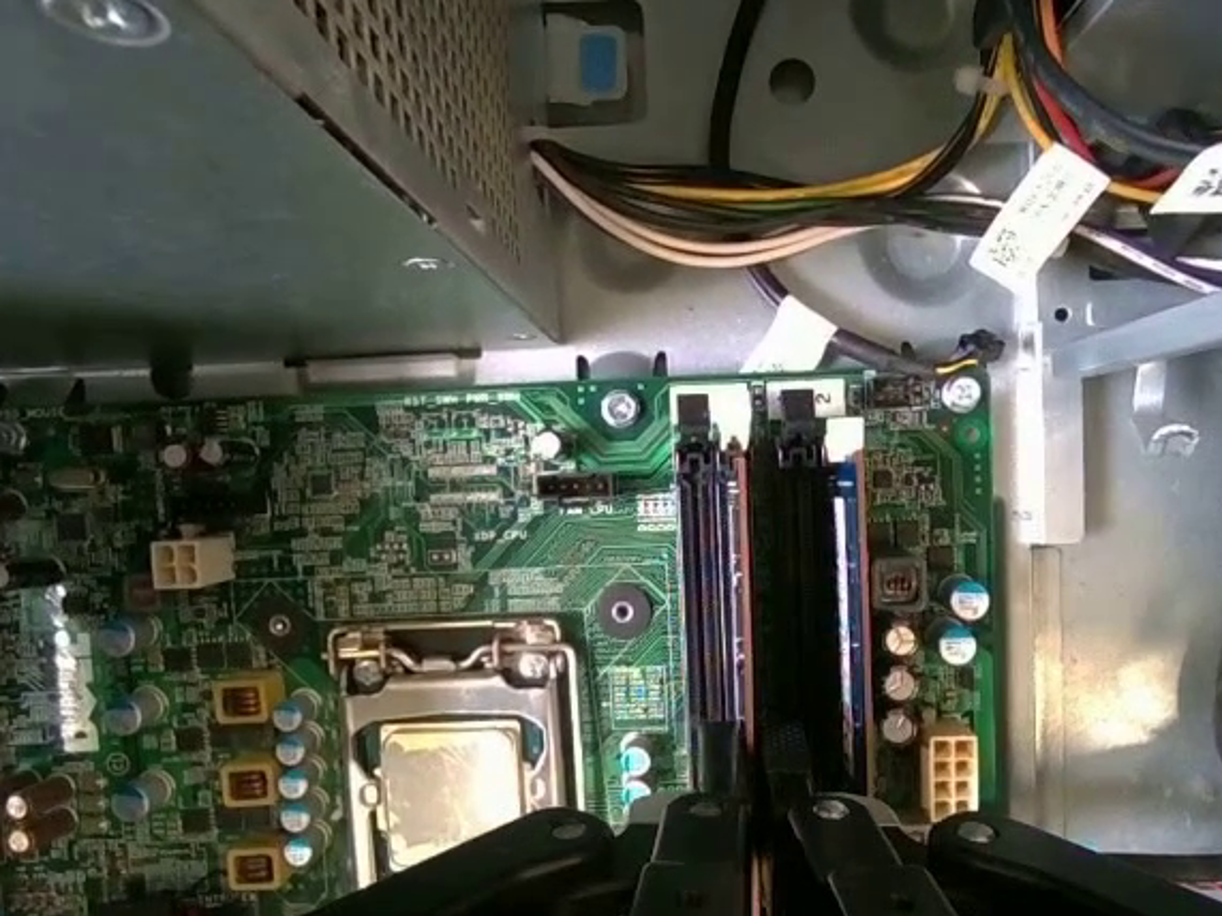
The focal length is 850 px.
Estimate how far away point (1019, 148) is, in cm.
18.1
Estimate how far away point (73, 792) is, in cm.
18.6
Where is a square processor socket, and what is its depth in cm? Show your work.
Position in the image: (463, 765)
Edge pixels: (384, 798), (527, 788)
Size in pixels = √((527 − 384)² + (798 − 788)²) = 143 px
True size ≈ 3.1 cm
Distance from the camera = focal length × true size / size in pixels = 850 × 3.1 / 143 = 18.4 cm
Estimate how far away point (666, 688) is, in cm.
18.3
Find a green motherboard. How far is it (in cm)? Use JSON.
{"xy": [225, 561], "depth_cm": 18.0}
